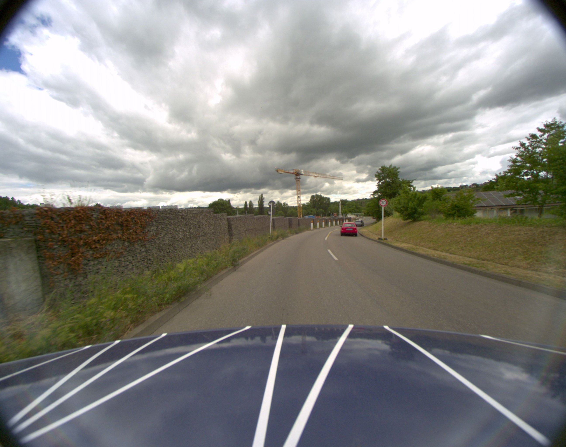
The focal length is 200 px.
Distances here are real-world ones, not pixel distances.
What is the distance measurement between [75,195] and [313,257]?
309 inches

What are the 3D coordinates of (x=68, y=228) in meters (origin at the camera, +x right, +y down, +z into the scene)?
(-3.51, 0.04, 3.24)

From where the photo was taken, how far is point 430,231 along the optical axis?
41.8 ft

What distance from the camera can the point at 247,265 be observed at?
7671mm

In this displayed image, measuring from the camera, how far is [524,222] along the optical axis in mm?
8252

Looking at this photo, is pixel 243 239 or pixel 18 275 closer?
pixel 18 275

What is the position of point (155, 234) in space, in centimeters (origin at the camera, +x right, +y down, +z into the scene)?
(-338, 22, 523)

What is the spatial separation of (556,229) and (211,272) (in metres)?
11.4

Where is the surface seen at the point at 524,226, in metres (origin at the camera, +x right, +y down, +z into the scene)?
(9.61, 0.04, 7.96)

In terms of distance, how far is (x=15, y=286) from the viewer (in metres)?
2.74

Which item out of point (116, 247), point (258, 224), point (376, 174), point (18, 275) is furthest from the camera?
point (376, 174)

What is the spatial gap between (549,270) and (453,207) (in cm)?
896

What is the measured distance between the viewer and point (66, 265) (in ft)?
10.5

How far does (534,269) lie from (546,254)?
0.86 metres

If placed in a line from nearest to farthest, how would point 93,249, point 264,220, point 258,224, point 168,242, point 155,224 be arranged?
point 93,249 → point 155,224 → point 168,242 → point 258,224 → point 264,220

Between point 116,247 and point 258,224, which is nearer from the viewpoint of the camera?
point 116,247

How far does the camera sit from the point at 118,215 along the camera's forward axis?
4261 mm

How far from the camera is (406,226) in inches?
678

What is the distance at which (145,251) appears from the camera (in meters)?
4.87

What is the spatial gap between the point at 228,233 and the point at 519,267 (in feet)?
36.8

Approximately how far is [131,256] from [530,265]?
10.8m

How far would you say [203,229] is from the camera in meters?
7.79
